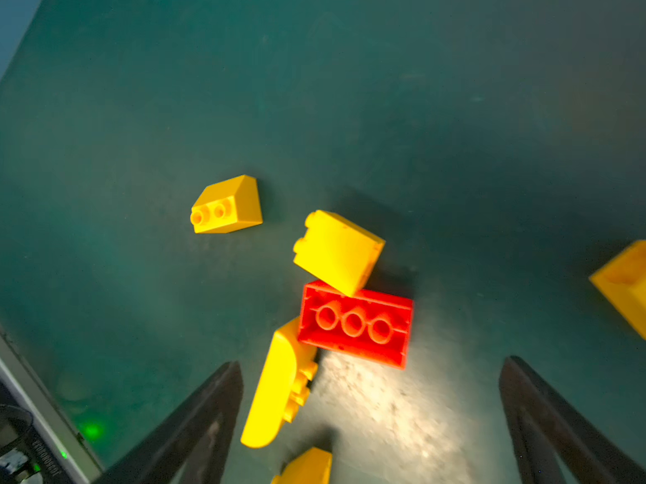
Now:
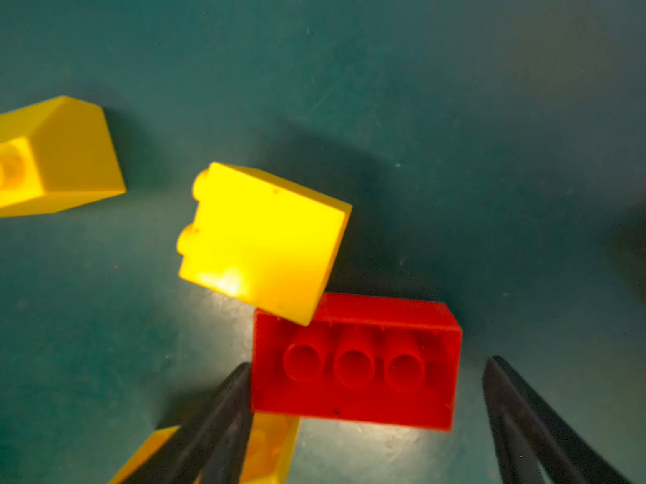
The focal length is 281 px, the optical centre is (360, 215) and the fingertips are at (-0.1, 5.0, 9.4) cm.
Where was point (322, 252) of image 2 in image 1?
[365, 258]
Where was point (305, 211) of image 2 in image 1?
[358, 239]
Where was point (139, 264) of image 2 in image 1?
[265, 263]
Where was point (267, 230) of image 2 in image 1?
[339, 244]
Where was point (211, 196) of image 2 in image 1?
[314, 226]
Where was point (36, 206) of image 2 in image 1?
[229, 227]
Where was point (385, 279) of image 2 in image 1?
[402, 281]
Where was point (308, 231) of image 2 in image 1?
[359, 247]
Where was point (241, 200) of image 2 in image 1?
[327, 228]
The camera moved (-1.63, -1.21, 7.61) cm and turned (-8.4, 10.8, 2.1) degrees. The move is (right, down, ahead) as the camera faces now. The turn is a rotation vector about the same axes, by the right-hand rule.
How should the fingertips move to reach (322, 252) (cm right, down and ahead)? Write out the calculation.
Match in image 1: (365, 258)
Lens distortion: small, but non-square pixels can throw off triangulation
Depth by eye: about 7.7 cm
Right of the camera = (x - centre x) * depth / focal length = (322 - 360) * 7.7 / 281 = -1.0 cm
Down from the camera = (y - centre y) * depth / focal length = (252 - 215) * 7.7 / 281 = 1.0 cm
Offset = (right, down, depth) - fingertips = (-1.0, 1.0, 7.7) - (-0.1, 5.0, 9.4) = (-0.9, -4.0, -1.7) cm
Between the fingers? no
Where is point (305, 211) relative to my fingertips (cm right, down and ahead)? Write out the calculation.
Match in image 1: (358, 239)
Lens distortion: small, but non-square pixels can throw off triangulation
Depth by eye: about 7.7 cm
Right of the camera = (x - centre x) * depth / focal length = (305 - 360) * 7.7 / 281 = -1.5 cm
Down from the camera = (y - centre y) * depth / focal length = (211 - 215) * 7.7 / 281 = -0.1 cm
Offset = (right, down, depth) - fingertips = (-1.5, -0.1, 7.7) - (-0.1, 5.0, 9.4) = (-1.4, -5.1, -1.7) cm
Between the fingers? no
